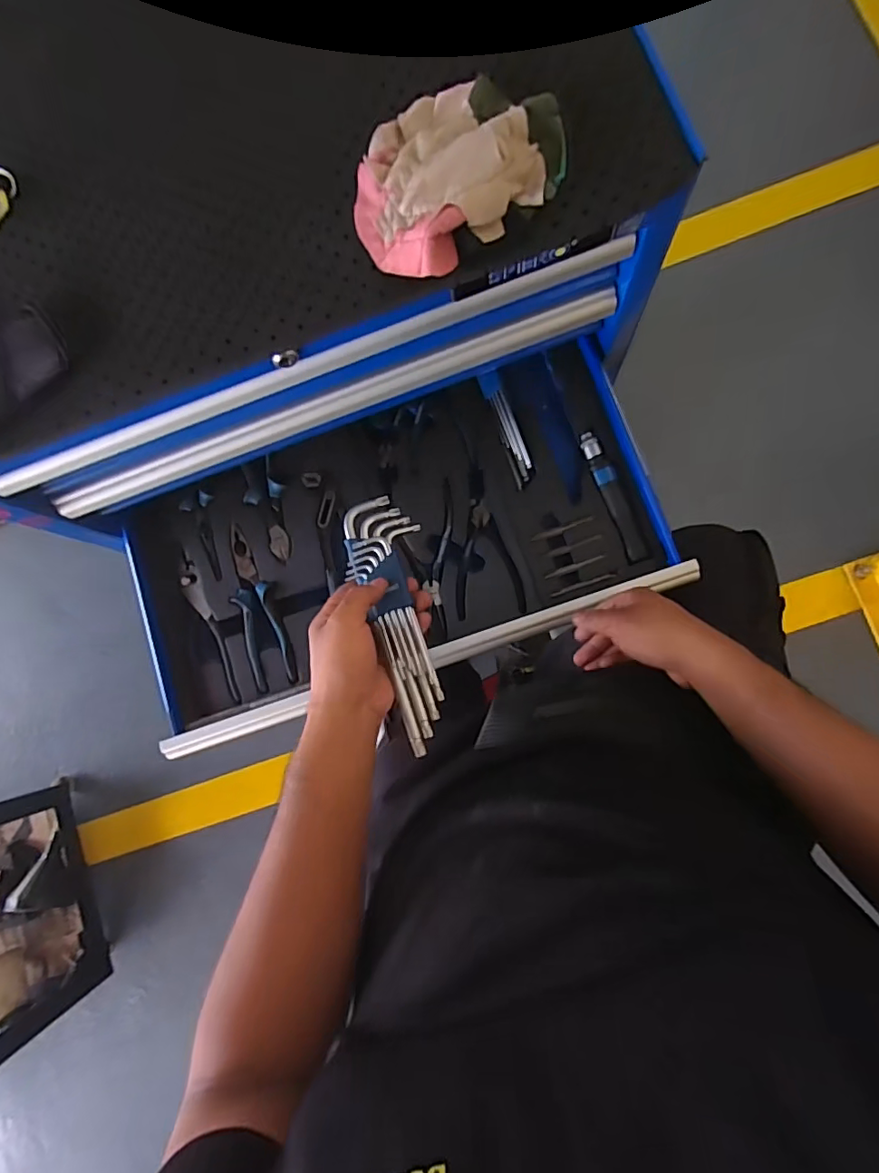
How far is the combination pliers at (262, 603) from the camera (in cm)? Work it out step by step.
Opposite edges: (229, 534), (268, 688)
Actual size parallel to the image plane ≈ 18.5 cm
Size in pixels = sqrt((268 - 229)^2 + (688 - 534)^2) = 159 px
Focal length ≈ 540 px
Distance = focal length * actual size / size in pixels = 540 * 18.5 / 159 = 62.8 cm
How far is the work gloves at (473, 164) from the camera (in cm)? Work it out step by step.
Opposite edges: (358, 240), (555, 99)
Actual size parallel to the image plane ≈ 17.7 cm
Size in pixels = sqrt((555 - 358)^2 + (240 - 99)^2) = 242 px
Distance = focal length * actual size / size in pixels = 540 * 17.7 / 242 = 39.5 cm
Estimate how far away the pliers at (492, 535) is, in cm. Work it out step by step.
Opposite edges: (472, 463), (520, 614)
Actual size parallel to the image plane ≈ 18.0 cm
Size in pixels = sqrt((520 - 472)^2 + (614 - 463)^2) = 158 px
Distance = focal length * actual size / size in pixels = 540 * 18.0 / 158 = 61.5 cm
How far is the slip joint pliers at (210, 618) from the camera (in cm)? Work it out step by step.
Opposite edges: (181, 561), (242, 704)
Actual size parallel to the image plane ≈ 18.1 cm
Size in pixels = sqrt((242 - 181)^2 + (704 - 561)^2) = 155 px
Distance = focal length * actual size / size in pixels = 540 * 18.1 / 155 = 63.1 cm
